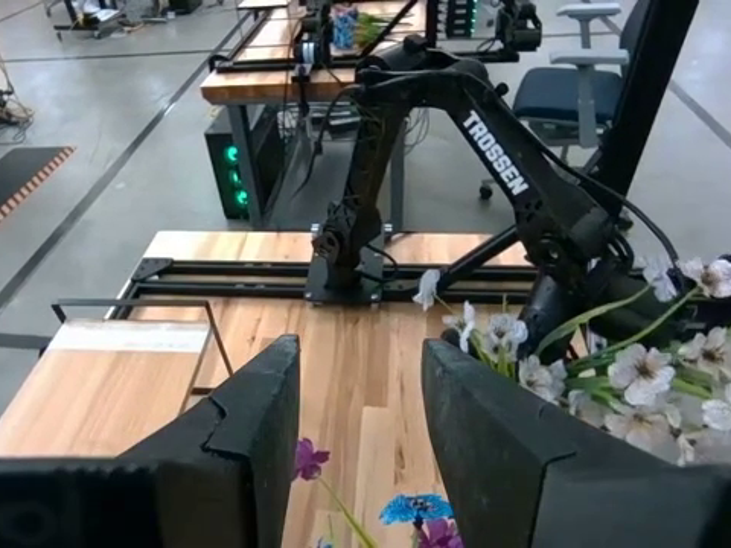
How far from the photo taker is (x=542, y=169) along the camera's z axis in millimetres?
483

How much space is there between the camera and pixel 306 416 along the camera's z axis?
65.8 cm

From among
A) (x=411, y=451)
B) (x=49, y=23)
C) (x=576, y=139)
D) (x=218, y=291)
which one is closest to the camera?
(x=411, y=451)

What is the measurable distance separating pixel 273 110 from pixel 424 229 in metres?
0.900

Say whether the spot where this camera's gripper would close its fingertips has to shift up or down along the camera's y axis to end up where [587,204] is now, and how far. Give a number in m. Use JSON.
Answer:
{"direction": "up", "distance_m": 0.086}

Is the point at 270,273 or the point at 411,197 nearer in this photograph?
the point at 270,273

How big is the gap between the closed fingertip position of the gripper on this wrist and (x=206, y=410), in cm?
4.6

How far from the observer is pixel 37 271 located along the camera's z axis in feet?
7.233

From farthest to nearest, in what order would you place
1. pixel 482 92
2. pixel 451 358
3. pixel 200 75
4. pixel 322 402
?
1. pixel 200 75
2. pixel 322 402
3. pixel 482 92
4. pixel 451 358

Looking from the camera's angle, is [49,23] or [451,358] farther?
[49,23]

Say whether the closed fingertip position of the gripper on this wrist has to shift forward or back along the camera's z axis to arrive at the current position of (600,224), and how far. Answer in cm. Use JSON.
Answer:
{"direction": "forward", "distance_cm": 37.3}

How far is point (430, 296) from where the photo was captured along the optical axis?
2.568ft

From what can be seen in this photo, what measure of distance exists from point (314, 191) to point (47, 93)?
2.984 meters

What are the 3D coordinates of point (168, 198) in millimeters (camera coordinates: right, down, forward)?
(-1091, -416, 2636)

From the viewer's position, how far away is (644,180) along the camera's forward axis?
2.694 metres

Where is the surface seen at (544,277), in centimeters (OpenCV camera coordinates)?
(18.6, 0.4, 53.3)

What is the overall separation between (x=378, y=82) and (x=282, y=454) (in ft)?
1.639

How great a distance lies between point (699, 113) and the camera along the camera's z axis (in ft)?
10.673

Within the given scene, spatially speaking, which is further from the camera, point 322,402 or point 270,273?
point 270,273

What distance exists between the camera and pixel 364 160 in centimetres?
63.1

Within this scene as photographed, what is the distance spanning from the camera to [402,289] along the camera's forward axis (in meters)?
0.815

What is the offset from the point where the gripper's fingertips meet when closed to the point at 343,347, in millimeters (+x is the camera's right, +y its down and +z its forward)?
(-36, 92, 639)

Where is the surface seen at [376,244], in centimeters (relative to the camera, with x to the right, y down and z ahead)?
(1.8, -5.3, 88.9)

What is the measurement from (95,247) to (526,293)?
221.6 centimetres

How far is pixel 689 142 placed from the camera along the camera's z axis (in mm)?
2979

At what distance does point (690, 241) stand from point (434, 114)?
5.453 ft

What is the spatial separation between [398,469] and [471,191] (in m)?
2.163
